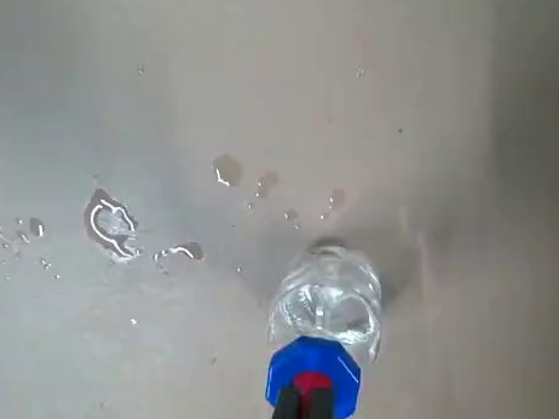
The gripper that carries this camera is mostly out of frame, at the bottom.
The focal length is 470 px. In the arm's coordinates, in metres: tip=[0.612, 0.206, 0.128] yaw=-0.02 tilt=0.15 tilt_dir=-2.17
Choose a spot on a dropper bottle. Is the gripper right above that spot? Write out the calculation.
Dropper bottle: pixel (322, 316)
Going straight down, the gripper lands at: (325, 341)
Offset right in the picture ≈ -0.002 m
Offset up in the picture ≈ 0.010 m
Picture right, in the arm's axes = (cos(yaw), sin(yaw)) = (cos(-0.02), sin(-0.02)) = (1.000, -0.020)
Picture up, in the arm's axes = (-sin(yaw), cos(yaw)) = (0.020, 1.000)
Move = offset right × picture right + offset up × picture up = -0.002 × (1.000, -0.020) + 0.010 × (0.020, 1.000) = (-0.002, 0.010) m
New position = tip + move = (0.612, 0.206) + (-0.002, 0.010) = (0.610, 0.216) m
Distance to move = √((-0.002)² + 0.010²) = 0.010 m
Lined up (within 0.02 m)? 0.010 < 0.02, so yes
